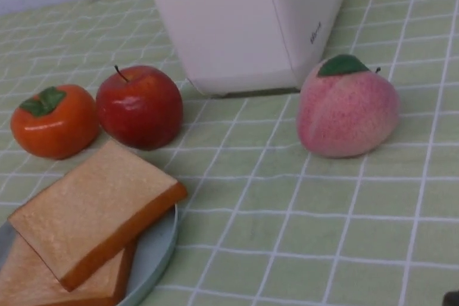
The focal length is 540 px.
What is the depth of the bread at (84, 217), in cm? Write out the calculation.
Actual size ≈ 11.4 cm
Edge pixels: (39, 255), (149, 163)
Size in the image = √((149 - 39)² + (255 - 163)²) = 143 px
Depth = focal length × actual size / size in the image = 540 × 11.4 / 143 = 43.0 cm
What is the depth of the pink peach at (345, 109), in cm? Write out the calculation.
Actual size ≈ 7.4 cm
Edge pixels: (314, 152), (373, 72)
Size in the image = √((373 - 314)² + (152 - 72)²) = 99 px
Depth = focal length × actual size / size in the image = 540 × 7.4 / 99 = 40.4 cm
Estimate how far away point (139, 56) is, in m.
0.706
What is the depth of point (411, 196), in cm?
39.1
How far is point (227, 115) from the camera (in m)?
0.542
